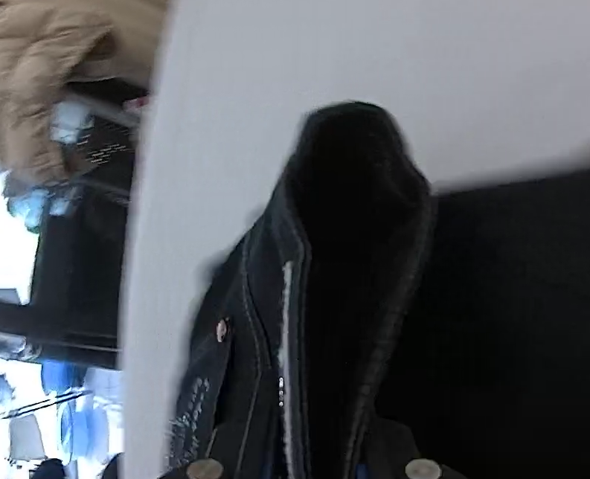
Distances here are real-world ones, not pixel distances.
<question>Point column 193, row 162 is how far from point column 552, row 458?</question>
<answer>40.0 cm</answer>
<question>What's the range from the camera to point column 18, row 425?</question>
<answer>203.0 cm</answer>
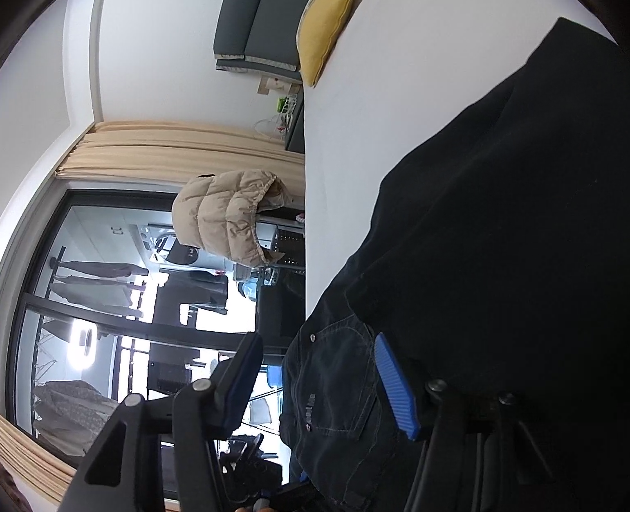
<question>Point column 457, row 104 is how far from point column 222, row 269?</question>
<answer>269.4 cm</answer>
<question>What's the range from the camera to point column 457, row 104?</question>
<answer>15.0 cm</answer>
